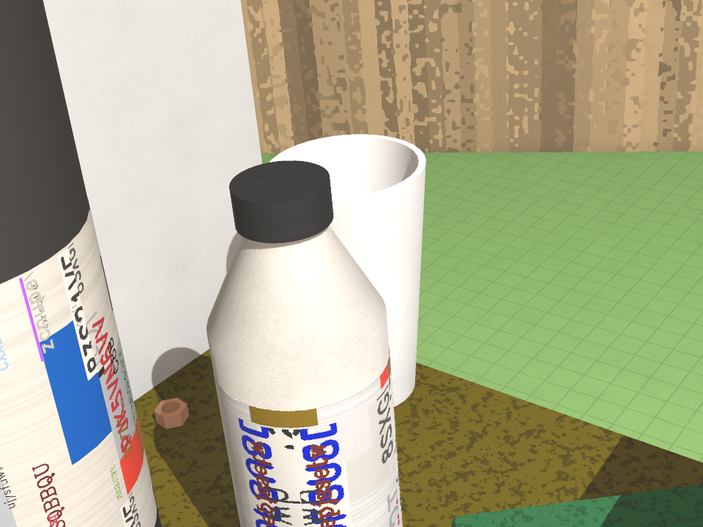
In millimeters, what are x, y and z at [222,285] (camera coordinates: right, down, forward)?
(-40, 7, 322)

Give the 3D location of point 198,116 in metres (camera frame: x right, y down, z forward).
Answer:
(-0.070, -0.067, 0.472)

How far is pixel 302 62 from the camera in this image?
2.818 metres

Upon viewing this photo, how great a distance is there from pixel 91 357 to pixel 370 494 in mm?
102

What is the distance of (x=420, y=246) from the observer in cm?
43.7

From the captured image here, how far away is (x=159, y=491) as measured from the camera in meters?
0.426

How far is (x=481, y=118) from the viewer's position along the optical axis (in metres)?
2.807

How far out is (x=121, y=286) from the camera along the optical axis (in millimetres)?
459

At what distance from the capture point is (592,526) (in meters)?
0.339

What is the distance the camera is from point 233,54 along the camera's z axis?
0.481 m

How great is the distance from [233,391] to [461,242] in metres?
2.111

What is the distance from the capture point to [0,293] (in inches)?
10.54

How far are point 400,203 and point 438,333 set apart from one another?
1686 millimetres

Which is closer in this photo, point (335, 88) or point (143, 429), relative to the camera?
point (143, 429)

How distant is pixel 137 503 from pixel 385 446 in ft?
0.270

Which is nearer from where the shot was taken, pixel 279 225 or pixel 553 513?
pixel 279 225

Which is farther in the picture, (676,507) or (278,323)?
(676,507)
